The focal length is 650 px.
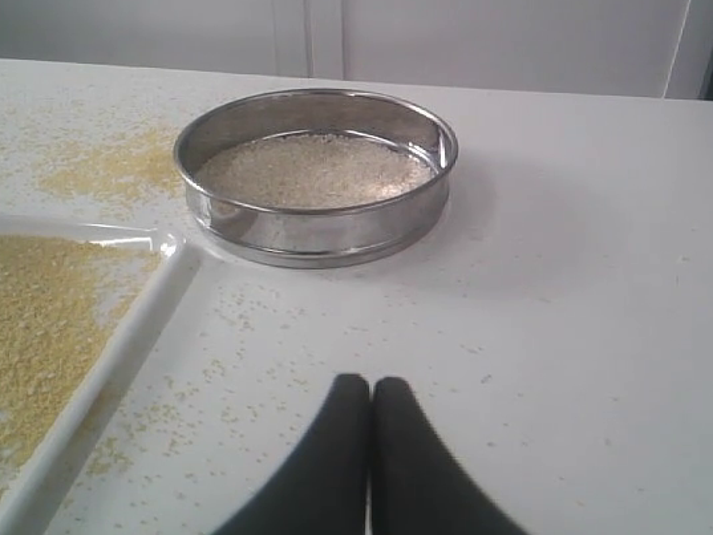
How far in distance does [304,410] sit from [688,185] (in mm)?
372

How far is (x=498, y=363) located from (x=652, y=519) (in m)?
0.107

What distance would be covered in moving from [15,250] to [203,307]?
0.489 feet

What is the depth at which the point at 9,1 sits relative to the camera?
117.5cm

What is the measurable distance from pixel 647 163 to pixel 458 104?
0.655ft

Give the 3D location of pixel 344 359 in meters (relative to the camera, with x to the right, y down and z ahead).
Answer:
(-0.007, 0.052, 0.373)

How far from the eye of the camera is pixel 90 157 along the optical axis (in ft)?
1.926

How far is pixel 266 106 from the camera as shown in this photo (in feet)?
1.879

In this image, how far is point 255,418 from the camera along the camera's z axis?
1.114 ft

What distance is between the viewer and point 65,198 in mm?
527

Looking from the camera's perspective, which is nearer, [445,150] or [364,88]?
[445,150]

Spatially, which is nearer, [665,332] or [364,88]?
[665,332]

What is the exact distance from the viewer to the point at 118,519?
298 mm

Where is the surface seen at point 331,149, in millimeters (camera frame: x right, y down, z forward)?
(-22, -103, 568)

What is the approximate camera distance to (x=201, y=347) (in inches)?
15.03

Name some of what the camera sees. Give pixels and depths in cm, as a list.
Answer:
- round steel sieve (316, 177): 52.6 cm
- white tray (148, 307): 40.3 cm

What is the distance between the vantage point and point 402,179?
1.711ft

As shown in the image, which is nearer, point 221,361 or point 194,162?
point 221,361
